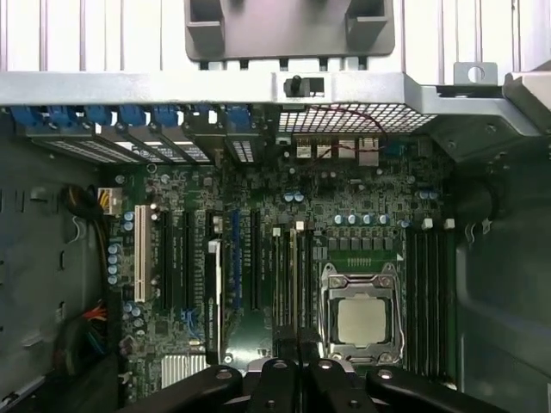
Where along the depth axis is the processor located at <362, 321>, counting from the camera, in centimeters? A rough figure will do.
Its depth is about 31 centimeters.
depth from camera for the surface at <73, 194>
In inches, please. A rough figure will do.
Its depth is about 10 inches.
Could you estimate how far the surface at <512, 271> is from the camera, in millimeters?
I'd say 243 millimeters.
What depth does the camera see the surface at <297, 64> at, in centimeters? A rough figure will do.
I'd say 34 centimeters.
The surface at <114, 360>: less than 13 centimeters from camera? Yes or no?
No.
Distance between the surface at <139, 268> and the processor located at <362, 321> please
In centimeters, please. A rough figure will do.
Somewhere around 20 centimeters.
